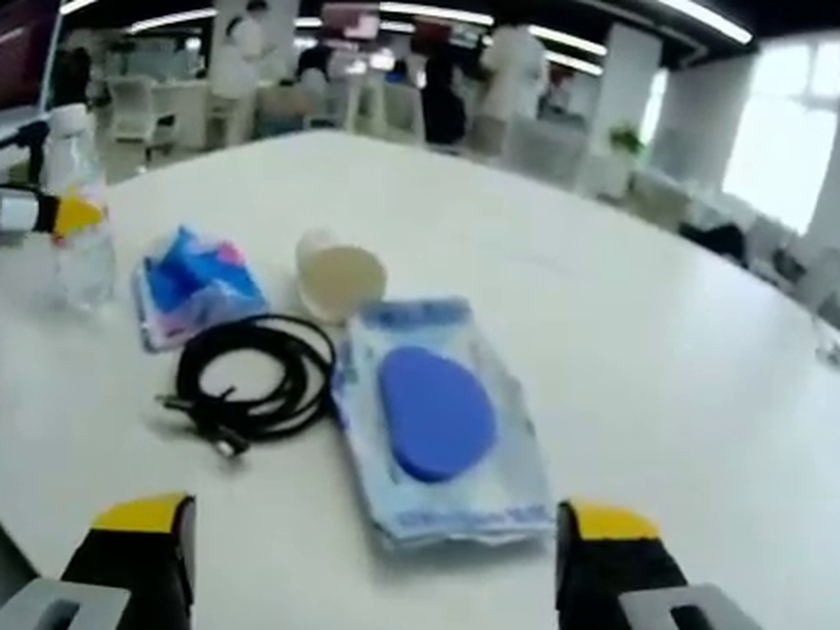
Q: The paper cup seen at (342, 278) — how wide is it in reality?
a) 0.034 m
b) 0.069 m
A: b)
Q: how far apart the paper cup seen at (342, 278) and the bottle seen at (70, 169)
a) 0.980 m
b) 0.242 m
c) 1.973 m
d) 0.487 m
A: b)
